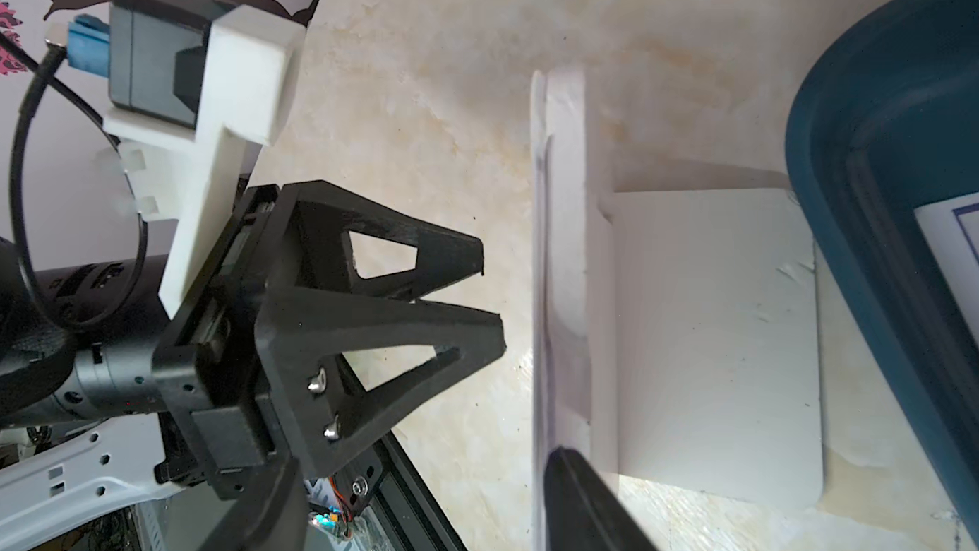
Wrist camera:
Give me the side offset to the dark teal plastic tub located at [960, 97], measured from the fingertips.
right by 22.9 centimeters
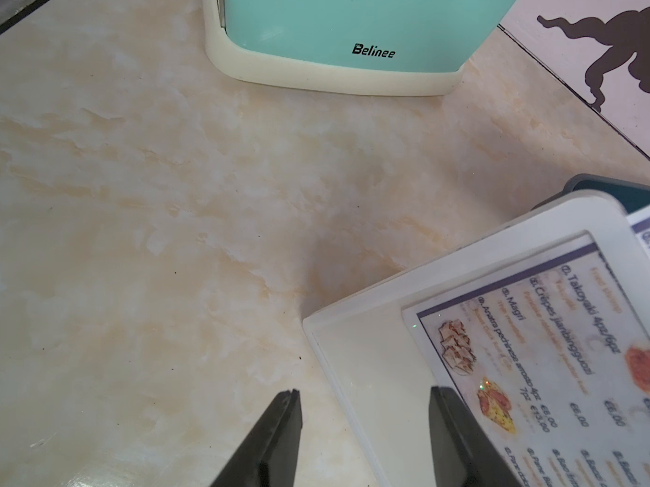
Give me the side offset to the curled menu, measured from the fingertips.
right by 7.2 centimeters
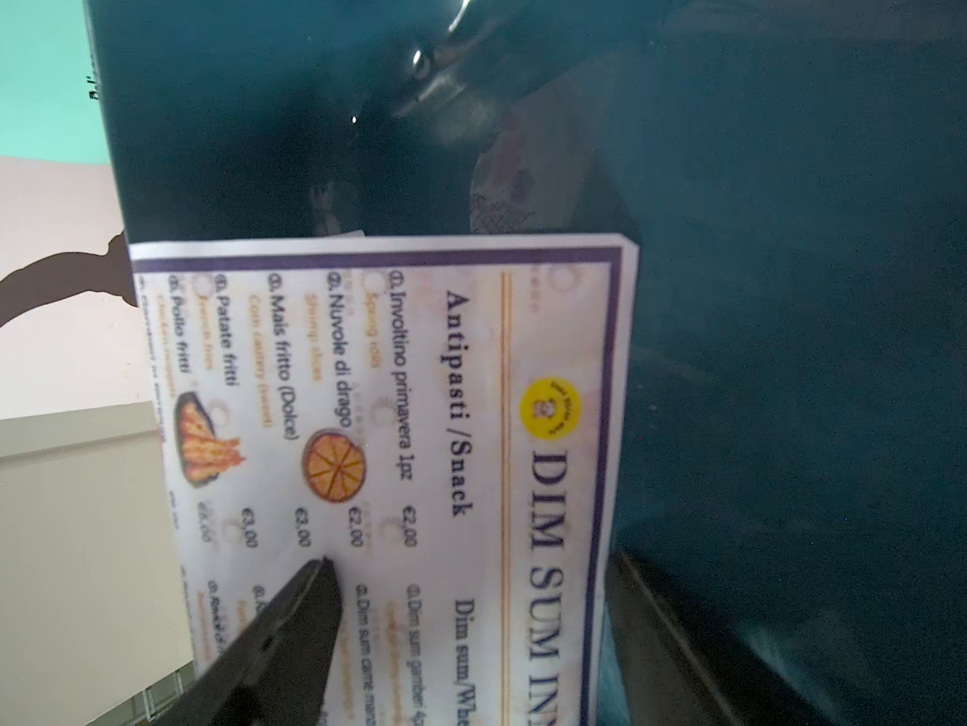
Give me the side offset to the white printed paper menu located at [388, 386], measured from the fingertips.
left by 1.8 centimeters
